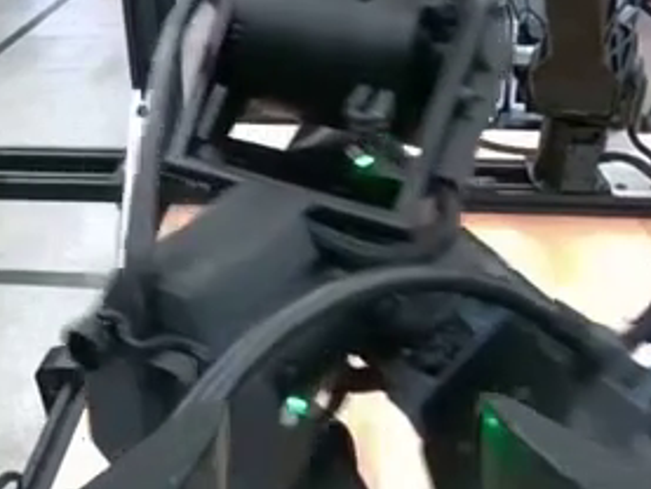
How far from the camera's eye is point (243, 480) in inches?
7.54

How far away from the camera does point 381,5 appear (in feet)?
0.668

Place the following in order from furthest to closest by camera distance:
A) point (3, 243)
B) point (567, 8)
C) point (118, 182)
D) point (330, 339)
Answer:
point (3, 243), point (118, 182), point (567, 8), point (330, 339)

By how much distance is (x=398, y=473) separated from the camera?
421 mm

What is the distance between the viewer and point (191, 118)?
0.226m

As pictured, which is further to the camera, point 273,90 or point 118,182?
point 118,182

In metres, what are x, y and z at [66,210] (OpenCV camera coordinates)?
(-0.756, -0.099, 2.192)

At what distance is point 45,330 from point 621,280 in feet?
4.760

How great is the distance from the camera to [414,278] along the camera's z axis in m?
0.187

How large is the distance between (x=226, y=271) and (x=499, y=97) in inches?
3.94

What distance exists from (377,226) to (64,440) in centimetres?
30.5

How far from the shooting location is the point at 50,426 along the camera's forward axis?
1.443 feet

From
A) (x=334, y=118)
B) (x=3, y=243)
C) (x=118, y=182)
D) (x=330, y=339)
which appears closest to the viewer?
(x=330, y=339)

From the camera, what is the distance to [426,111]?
215 mm

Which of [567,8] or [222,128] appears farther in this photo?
[567,8]

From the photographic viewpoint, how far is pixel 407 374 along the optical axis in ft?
0.694

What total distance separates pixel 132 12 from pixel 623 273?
0.425m

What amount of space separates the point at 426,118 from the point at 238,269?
0.227ft

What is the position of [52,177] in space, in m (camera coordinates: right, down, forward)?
(-0.246, -0.060, 0.678)

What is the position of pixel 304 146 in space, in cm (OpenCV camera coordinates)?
(-0.6, -2.7, 21.9)

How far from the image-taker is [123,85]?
112.59 inches

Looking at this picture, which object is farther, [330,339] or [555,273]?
[555,273]
